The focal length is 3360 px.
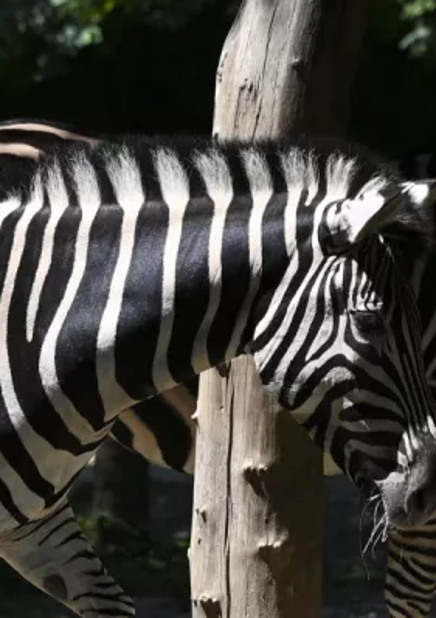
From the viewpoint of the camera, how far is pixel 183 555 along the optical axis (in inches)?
932

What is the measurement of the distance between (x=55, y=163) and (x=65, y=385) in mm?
822

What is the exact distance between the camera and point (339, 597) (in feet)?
71.5

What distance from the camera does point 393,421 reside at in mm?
9456

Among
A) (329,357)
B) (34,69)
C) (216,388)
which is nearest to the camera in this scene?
(329,357)

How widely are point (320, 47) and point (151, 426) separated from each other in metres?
2.85

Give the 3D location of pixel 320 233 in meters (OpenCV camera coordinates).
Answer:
(0.29, -0.21, 9.36)

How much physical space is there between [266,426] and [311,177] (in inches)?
58.5

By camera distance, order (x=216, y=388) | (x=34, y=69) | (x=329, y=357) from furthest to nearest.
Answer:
(x=34, y=69) → (x=216, y=388) → (x=329, y=357)

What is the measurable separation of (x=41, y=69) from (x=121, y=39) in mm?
740

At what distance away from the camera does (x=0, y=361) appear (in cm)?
987

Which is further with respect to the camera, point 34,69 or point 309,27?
point 34,69

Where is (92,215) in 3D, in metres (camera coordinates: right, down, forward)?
(-0.38, -0.28, 10.09)

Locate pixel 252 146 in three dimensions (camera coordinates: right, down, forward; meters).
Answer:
(0.10, -0.47, 9.79)

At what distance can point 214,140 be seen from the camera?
32.8 feet

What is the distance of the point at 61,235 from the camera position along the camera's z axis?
1007cm

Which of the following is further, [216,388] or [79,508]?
[79,508]

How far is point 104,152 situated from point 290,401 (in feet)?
3.47

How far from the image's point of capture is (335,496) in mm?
29514

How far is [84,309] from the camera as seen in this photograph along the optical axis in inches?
389

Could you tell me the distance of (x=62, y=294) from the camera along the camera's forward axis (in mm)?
9929

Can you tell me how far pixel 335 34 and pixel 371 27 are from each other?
14.9 m

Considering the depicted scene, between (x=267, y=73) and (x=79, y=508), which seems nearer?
(x=267, y=73)
